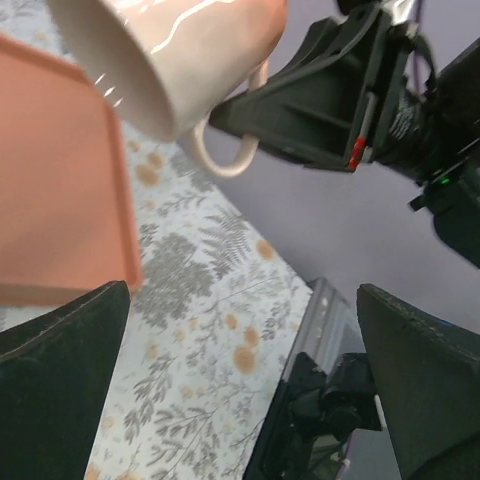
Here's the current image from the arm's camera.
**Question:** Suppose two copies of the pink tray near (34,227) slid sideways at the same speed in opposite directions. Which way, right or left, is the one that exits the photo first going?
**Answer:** Left

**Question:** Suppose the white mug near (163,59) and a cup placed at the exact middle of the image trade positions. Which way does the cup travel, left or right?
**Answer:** Left

